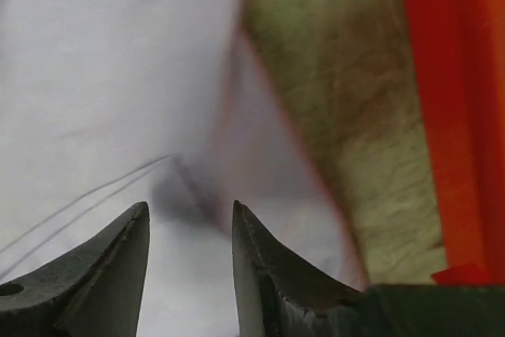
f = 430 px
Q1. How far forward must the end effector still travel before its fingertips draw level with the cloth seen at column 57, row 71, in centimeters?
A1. Approximately 5.2 cm.

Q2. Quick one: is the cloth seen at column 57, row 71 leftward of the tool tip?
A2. yes

